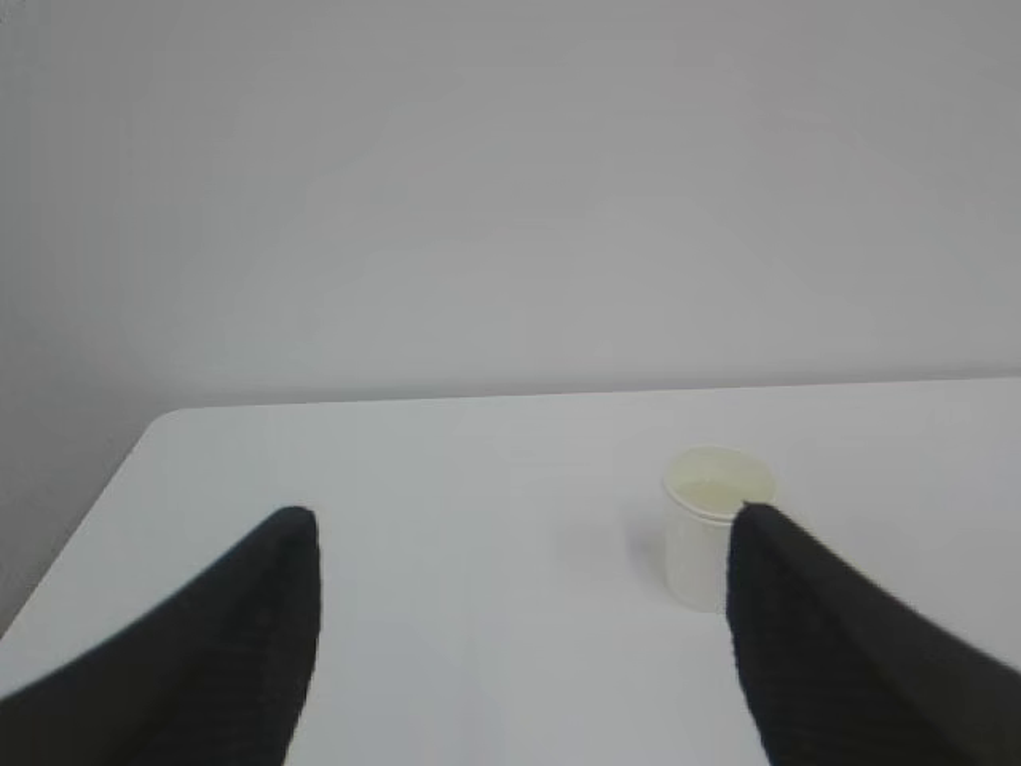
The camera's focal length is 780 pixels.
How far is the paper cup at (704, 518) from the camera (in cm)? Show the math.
Real span: about 10.0 cm
Edges: (672, 590), (735, 451)
Span in the image = sqrt((735 - 672)^2 + (590 - 451)^2) = 153 px
Depth = focal length * real span / span in the image = 780 * 10.0 / 153 = 51.0 cm
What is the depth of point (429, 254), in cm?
67.4
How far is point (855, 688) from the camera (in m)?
0.08
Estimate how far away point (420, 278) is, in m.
0.69
